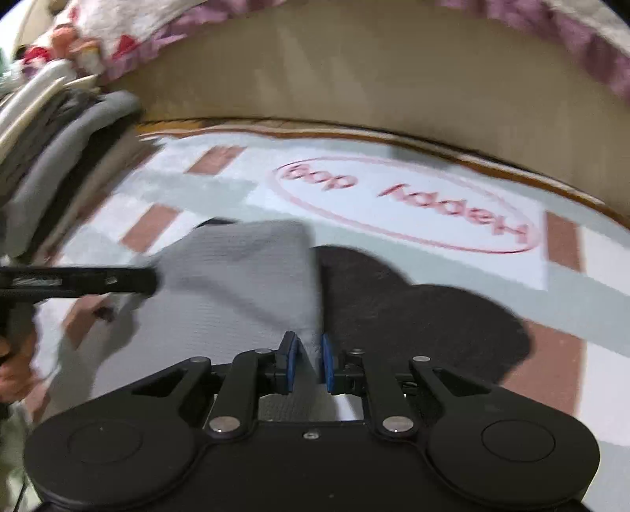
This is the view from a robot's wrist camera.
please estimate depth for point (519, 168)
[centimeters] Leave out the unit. 25.4
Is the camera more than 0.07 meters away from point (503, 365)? yes
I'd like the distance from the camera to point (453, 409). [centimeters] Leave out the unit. 5.8
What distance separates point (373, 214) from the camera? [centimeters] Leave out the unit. 24.8
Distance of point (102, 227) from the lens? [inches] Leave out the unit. 12.9
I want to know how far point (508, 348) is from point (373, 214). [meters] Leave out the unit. 0.156
